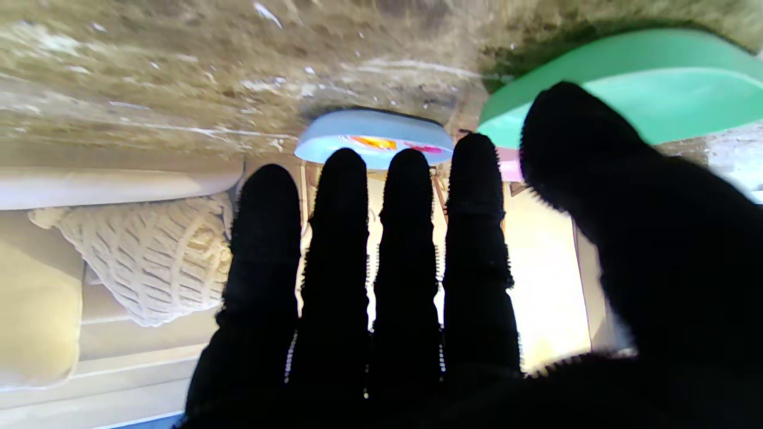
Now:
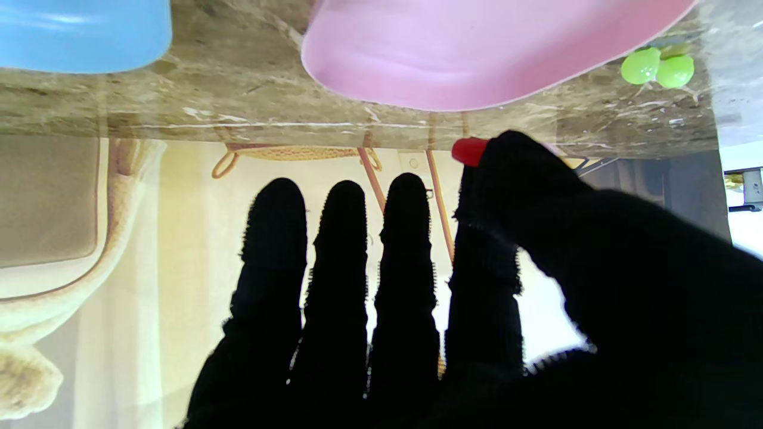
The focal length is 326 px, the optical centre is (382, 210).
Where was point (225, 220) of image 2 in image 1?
hidden
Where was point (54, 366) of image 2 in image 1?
hidden
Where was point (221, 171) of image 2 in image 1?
hidden
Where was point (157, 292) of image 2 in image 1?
hidden
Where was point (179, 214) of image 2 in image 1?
hidden
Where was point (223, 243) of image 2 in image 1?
hidden
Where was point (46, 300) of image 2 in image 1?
hidden
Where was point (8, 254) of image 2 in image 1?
hidden
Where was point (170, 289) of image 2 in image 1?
hidden
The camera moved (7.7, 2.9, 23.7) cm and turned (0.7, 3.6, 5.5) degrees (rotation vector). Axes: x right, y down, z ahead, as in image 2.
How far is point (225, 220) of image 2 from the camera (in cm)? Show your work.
In image 1: hidden, so can't triangulate
Depth by eye ≈ 37.0 cm
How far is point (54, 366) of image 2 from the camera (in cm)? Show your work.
In image 1: hidden, so can't triangulate
Depth by eye ≈ 24.3 cm
